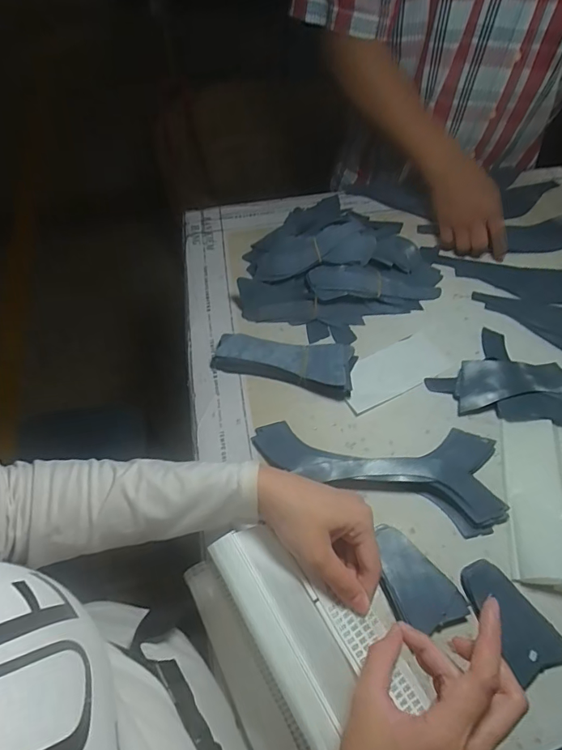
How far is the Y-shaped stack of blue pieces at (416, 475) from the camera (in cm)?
49.0
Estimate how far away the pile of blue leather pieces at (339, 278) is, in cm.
64.5
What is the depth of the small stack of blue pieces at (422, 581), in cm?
43.3
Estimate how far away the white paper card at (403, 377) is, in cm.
57.3
